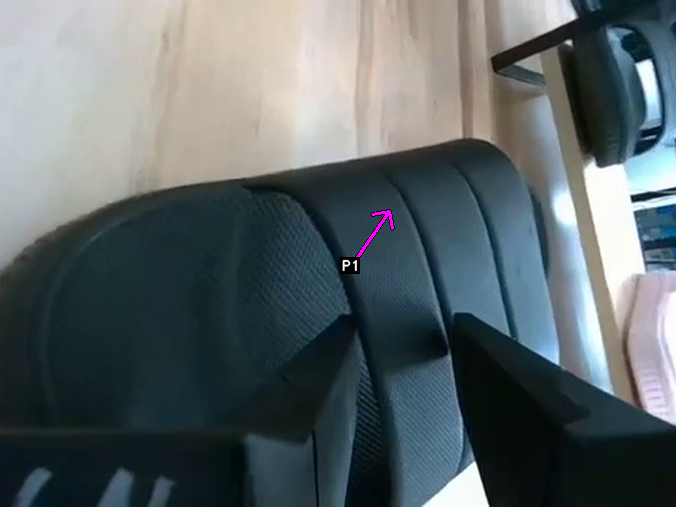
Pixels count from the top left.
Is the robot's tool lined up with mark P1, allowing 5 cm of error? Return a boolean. true
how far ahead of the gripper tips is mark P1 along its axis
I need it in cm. 0.9 cm
